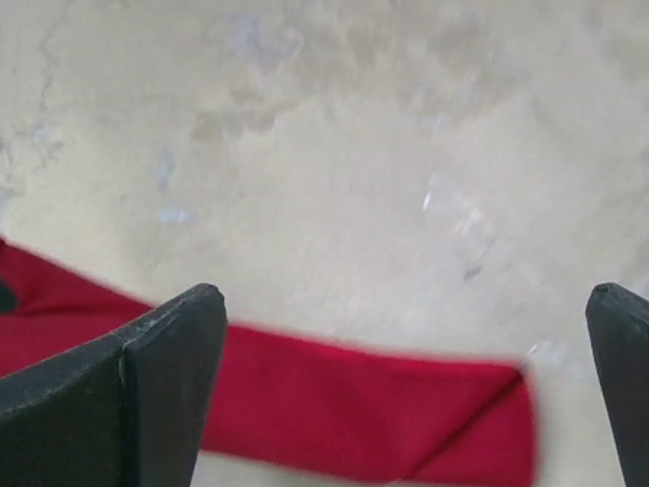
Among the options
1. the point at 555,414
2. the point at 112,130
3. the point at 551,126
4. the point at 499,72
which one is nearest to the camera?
the point at 555,414

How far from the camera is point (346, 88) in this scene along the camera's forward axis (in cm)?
41.9

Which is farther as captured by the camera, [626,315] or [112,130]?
[112,130]

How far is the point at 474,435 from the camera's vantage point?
0.279 meters

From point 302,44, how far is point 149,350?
1.221 feet

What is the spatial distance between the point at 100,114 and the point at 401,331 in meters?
0.277

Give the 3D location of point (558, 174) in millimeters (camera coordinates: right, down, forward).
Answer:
(136, -40, 349)

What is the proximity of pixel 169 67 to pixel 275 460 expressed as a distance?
31.4 cm

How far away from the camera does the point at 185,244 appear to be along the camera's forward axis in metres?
0.399

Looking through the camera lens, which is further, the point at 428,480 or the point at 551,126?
the point at 551,126

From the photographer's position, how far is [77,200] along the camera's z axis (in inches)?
17.29

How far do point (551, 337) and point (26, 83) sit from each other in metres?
0.426

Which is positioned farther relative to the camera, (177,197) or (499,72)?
(177,197)

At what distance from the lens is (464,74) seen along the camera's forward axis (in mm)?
398

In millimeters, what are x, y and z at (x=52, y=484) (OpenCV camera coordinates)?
(-34, 30, 85)

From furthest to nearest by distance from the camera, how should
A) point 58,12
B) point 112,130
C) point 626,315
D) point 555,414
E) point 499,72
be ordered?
point 58,12
point 112,130
point 499,72
point 555,414
point 626,315

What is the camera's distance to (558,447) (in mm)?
288

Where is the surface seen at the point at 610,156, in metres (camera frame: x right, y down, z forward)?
(0.166, -0.051, 0.345)

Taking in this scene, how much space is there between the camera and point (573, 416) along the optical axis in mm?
292

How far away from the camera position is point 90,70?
19.42 inches

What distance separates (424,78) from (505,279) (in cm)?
15.1

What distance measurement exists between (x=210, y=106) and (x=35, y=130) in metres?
0.134

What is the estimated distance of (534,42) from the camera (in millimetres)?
394
